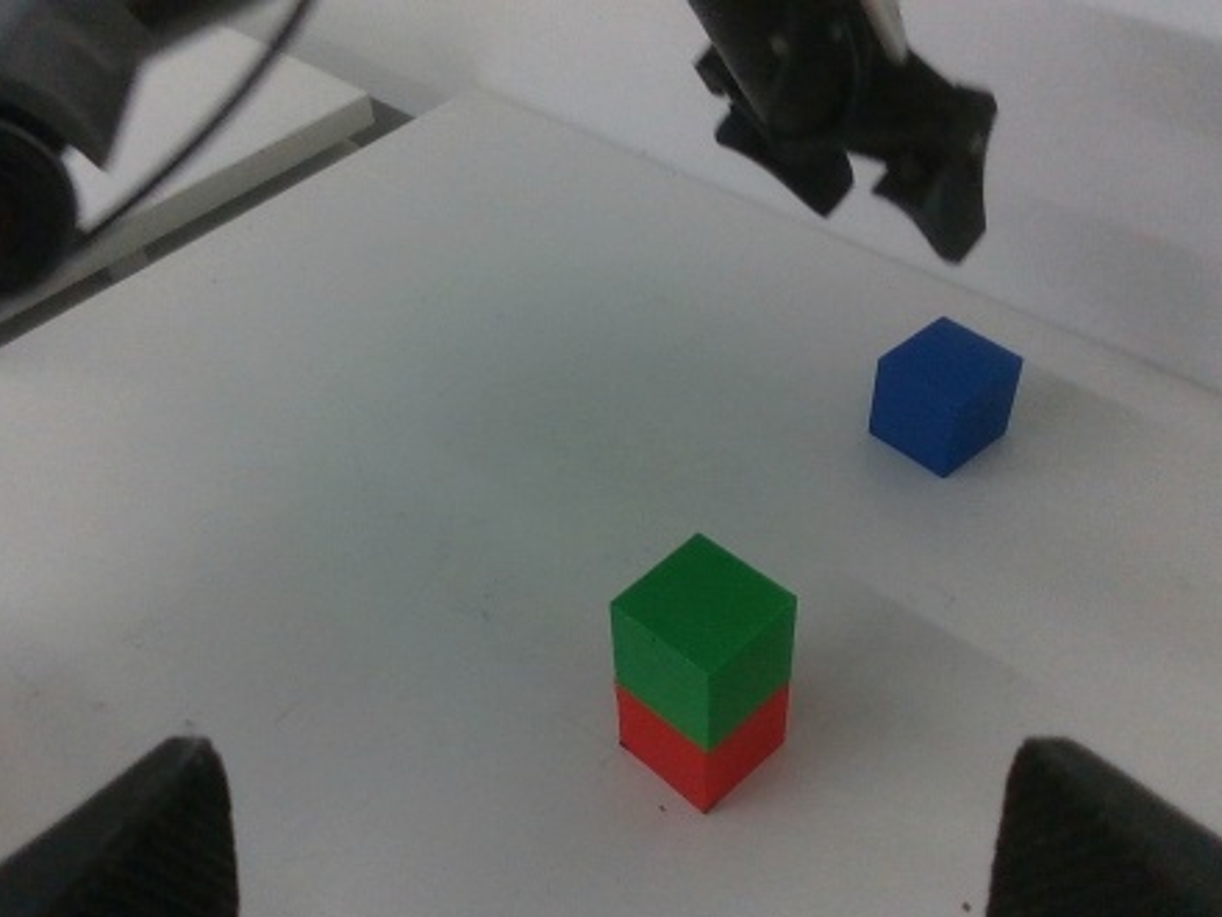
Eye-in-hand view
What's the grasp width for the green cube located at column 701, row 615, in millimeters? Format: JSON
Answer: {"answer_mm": 68}
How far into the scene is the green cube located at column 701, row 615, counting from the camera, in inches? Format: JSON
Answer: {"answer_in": 18}
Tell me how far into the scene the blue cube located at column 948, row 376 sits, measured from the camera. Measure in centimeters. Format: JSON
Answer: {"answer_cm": 62}
